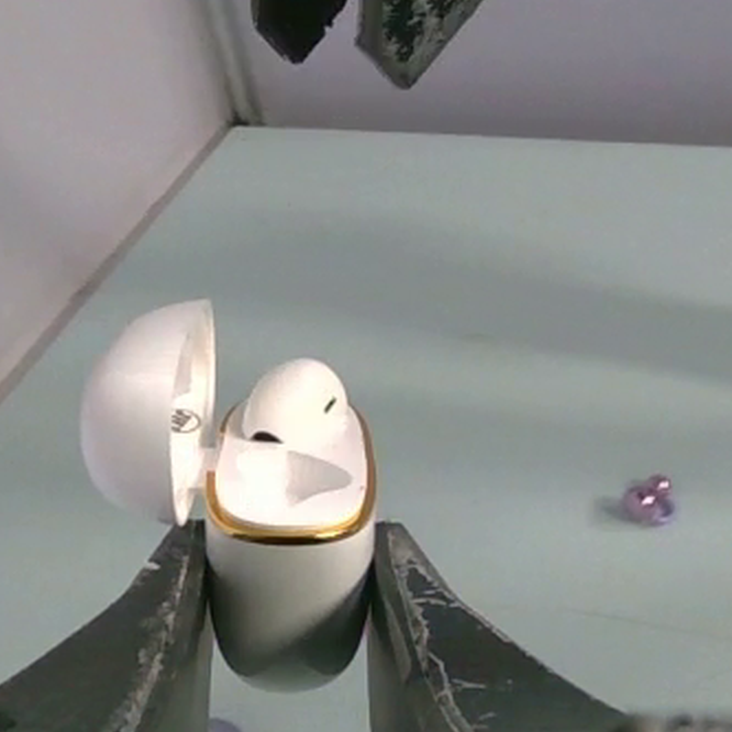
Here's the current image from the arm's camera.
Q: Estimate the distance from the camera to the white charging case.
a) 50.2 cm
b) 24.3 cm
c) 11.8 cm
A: c
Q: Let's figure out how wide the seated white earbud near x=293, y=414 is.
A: 1.4 cm
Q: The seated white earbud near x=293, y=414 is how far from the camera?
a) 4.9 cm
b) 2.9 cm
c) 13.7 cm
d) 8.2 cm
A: c
